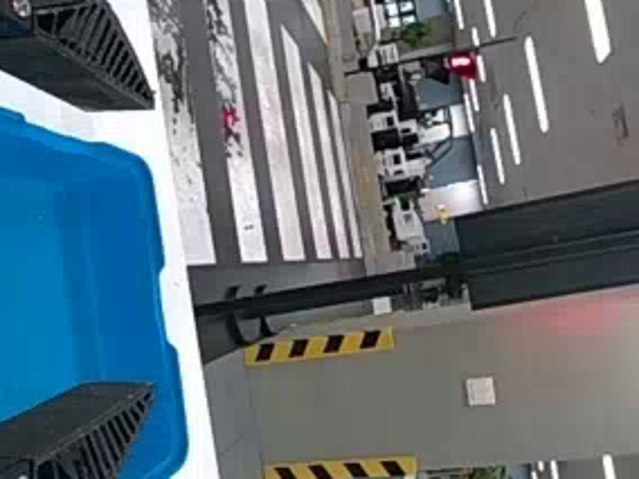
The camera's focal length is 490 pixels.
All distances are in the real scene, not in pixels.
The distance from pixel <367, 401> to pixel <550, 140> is 495 centimeters.
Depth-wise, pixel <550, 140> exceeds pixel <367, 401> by 364 centimeters.
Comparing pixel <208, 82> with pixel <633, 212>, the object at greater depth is pixel <208, 82>.
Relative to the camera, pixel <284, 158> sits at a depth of 392 centimeters.
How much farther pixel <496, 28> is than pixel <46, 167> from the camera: 662 centimeters.
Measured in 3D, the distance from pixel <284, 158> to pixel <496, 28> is 490 centimeters.
